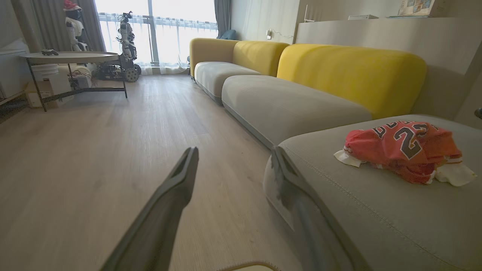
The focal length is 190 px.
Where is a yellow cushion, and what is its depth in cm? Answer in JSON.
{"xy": [372, 76], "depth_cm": 106.0}
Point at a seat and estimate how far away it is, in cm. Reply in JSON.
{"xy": [213, 72], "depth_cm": 197.0}
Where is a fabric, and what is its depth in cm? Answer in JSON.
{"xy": [411, 224], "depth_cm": 33.8}
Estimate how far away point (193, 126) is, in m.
1.46
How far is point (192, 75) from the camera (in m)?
2.85
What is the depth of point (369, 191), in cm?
40.9
